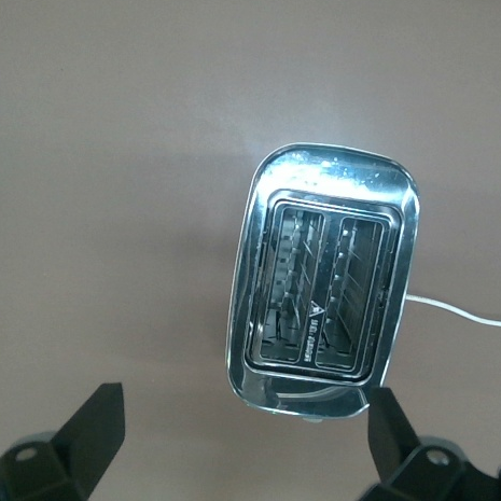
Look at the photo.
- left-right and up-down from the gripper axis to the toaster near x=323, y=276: Right 2.1 in and up 0.3 in
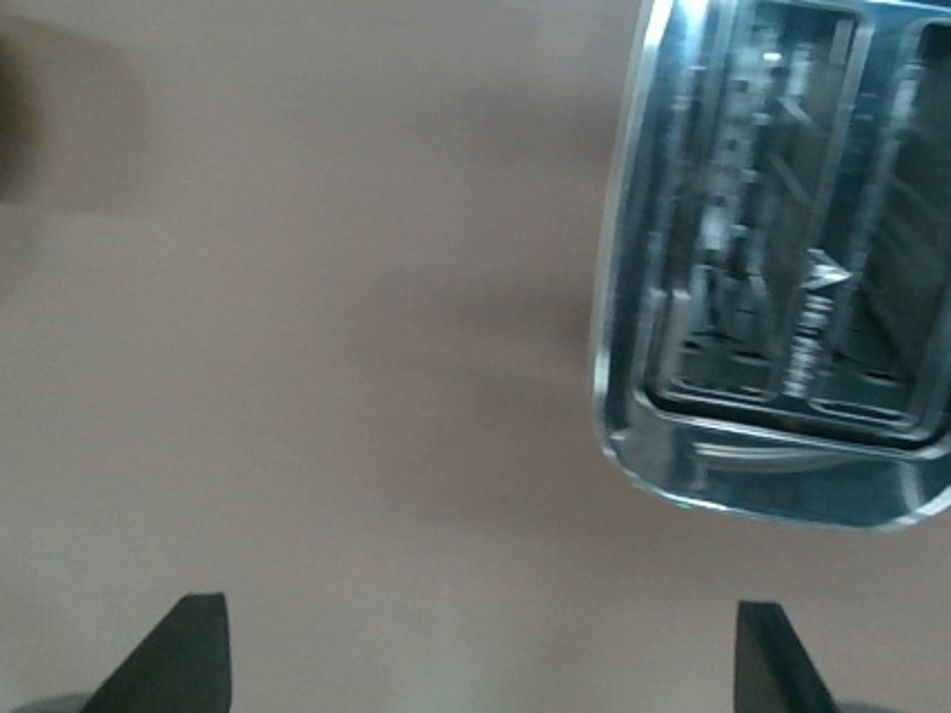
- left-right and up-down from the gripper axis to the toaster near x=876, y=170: Right 4.8 in and up 3.6 in
